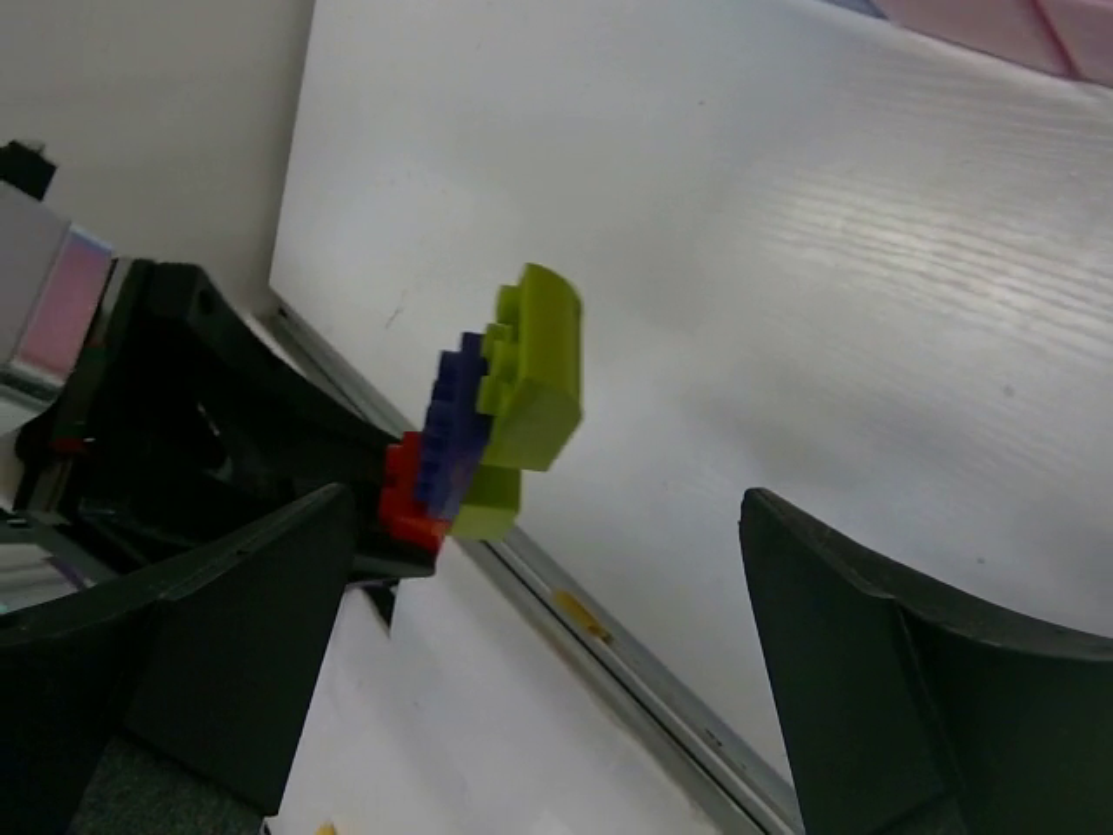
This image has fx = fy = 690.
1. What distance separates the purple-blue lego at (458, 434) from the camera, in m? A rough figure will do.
The purple-blue lego at (458, 434) lies at roughly 0.18 metres from the camera.
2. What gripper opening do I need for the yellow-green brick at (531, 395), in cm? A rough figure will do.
The physical width of the yellow-green brick at (531, 395) comes out to 2 centimetres.
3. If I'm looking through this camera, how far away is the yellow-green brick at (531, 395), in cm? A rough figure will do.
The yellow-green brick at (531, 395) lies at roughly 16 centimetres from the camera.
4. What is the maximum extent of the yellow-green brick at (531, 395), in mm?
Measured along its longest side, the yellow-green brick at (531, 395) is about 53 millimetres.
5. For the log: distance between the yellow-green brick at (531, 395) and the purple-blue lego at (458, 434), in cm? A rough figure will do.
A string stretched from the yellow-green brick at (531, 395) to the purple-blue lego at (458, 434) would measure 3 centimetres.
